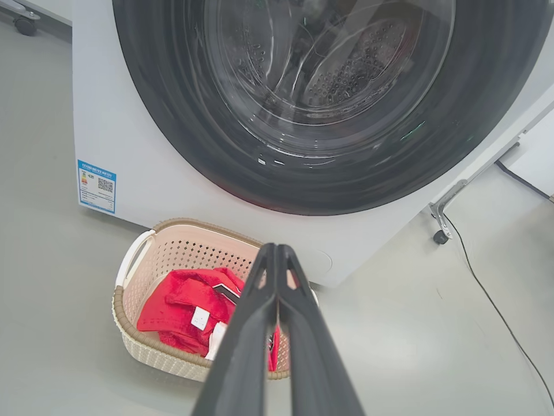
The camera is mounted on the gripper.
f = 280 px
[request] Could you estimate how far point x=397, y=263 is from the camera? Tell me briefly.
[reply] The distance from the camera to point x=397, y=263 is 919 mm.
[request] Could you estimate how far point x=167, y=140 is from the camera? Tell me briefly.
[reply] The distance from the camera to point x=167, y=140 is 428 mm.
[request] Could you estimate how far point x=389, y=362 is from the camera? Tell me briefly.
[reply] The distance from the camera to point x=389, y=362 is 633 mm.
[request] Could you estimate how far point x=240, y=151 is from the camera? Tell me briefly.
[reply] The distance from the camera to point x=240, y=151 is 402 mm.
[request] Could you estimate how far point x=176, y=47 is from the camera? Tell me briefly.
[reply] The distance from the camera to point x=176, y=47 is 332 mm.
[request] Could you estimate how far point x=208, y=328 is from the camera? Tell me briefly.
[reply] The distance from the camera to point x=208, y=328 is 421 mm.
